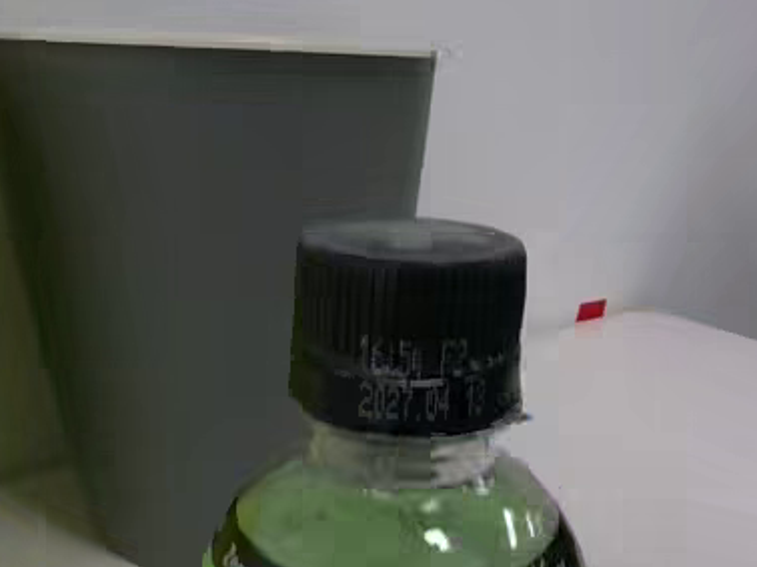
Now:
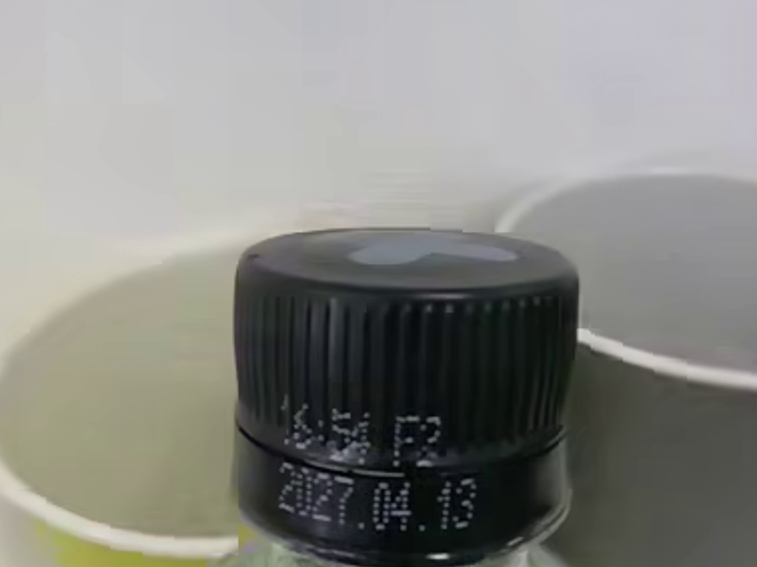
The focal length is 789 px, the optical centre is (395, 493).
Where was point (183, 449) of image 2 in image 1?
out of view
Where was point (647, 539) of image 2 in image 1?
[165, 327]
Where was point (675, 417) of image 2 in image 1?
[127, 120]
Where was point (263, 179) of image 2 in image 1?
out of view
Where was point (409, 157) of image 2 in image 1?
out of view
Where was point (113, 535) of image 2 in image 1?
out of view
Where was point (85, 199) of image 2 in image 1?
out of view
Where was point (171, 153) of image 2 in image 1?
out of view
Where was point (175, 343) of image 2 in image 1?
out of view
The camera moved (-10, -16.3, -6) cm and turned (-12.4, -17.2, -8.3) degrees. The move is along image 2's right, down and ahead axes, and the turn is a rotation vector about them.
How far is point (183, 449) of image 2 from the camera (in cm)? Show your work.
Match in image 1: out of view, so can't triangulate
Depth ≈ 39.7 cm
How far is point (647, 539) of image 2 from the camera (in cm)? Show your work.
Match in image 1: (165, 327)
Lens distortion: small
Corrected for the turn = (165, 327) rotated by (12.4, 17.2, 8.3) degrees = (440, 130)
Parallax in y = 130 − 539 = -409 px
Pixels from centre = 130 − 493 = -363 px
Depth = (focal length × move down − pixels from centre × move ahead) ÷ parallax = (789 × (-16.3) − (-363) × (-6)) ÷ (-409) = (-12860.7 − 2178) ÷ (-409) = -15038.7 ÷ (-409) = 36.8 cm
